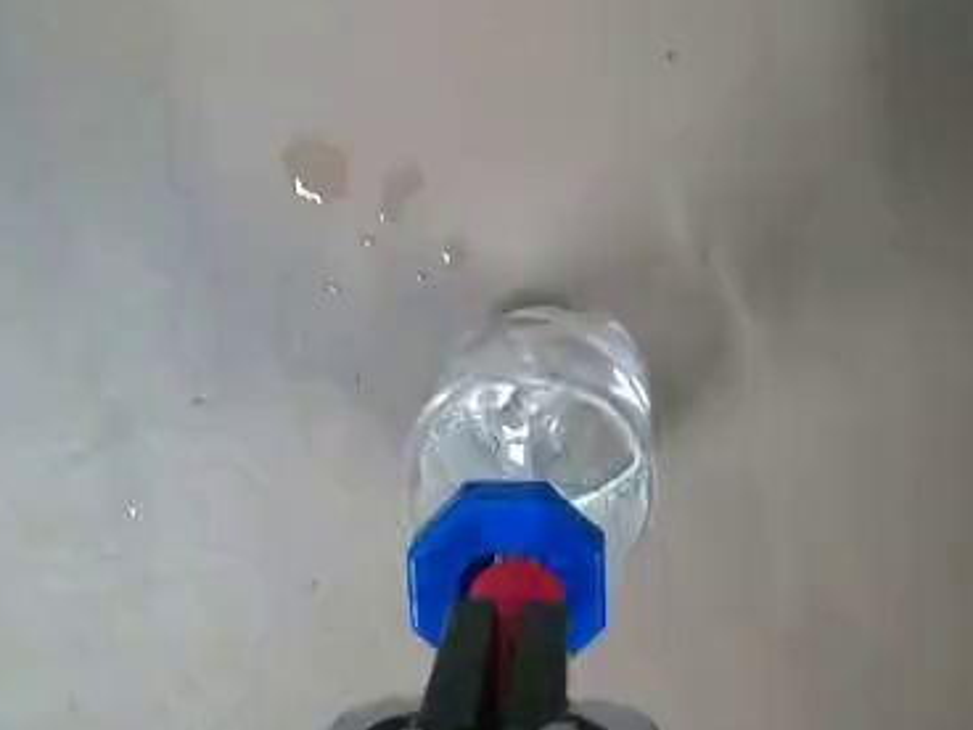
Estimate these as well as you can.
1. Give the along-axis distance from the fingertip plane to the blue collar at <501, 546>. In cm, please.
1.9 cm
2. The blue collar at <501, 546> — how much sideways and how much up or down to line up (cm)?
Left by 0.3 cm and up by 1.0 cm
